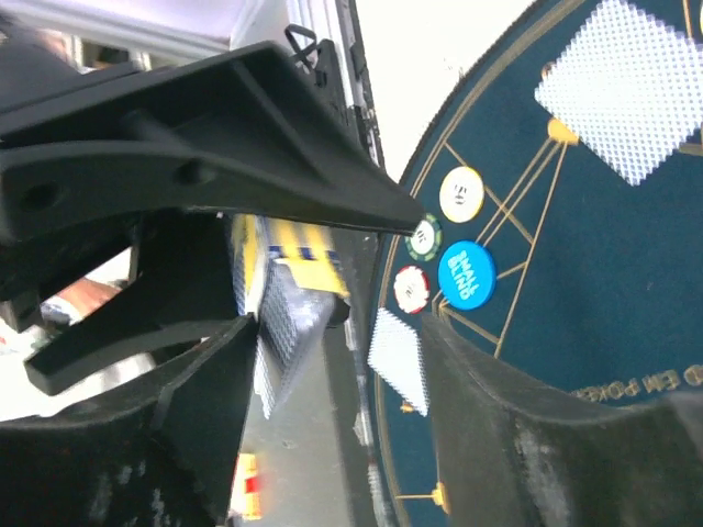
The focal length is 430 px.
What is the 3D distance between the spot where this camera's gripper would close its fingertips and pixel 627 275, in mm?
179

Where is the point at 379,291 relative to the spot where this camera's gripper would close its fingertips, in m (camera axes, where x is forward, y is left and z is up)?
(0.263, -0.029, -0.004)

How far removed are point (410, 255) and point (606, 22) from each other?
0.21m

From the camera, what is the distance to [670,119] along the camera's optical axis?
21.6 cm

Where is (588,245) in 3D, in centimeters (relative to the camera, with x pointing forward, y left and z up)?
(25.2, -13.8, 1.3)

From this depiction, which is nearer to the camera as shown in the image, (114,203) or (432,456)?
(114,203)

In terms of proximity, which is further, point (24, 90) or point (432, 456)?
point (432, 456)

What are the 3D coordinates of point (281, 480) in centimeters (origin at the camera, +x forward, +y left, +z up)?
(60.5, 10.4, -30.2)

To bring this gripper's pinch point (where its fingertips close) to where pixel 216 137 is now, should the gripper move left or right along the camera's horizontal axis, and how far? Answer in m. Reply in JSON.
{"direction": "left", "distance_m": 0.035}

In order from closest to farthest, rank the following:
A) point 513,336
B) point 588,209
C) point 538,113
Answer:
point 588,209
point 538,113
point 513,336

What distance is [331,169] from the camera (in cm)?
14.2

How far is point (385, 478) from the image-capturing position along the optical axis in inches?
16.34

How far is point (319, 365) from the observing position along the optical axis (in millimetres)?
508

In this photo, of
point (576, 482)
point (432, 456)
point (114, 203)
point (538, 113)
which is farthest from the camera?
point (432, 456)

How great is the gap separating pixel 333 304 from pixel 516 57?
0.823 ft

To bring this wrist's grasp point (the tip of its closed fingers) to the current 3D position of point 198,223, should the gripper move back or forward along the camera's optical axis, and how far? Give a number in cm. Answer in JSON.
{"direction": "forward", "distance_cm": 4.1}

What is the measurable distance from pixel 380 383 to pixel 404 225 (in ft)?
0.98

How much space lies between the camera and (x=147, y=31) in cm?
63.9

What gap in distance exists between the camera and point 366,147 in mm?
428

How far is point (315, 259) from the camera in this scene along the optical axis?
12.2cm

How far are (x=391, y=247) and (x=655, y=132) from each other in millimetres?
218

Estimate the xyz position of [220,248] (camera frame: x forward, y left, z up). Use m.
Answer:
(0.193, 0.061, 0.008)

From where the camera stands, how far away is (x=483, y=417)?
7.1cm

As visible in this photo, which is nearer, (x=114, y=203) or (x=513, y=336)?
(x=114, y=203)

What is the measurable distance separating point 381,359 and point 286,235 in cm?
30.6

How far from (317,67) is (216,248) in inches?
13.78

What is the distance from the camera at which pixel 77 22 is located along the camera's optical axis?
0.59m
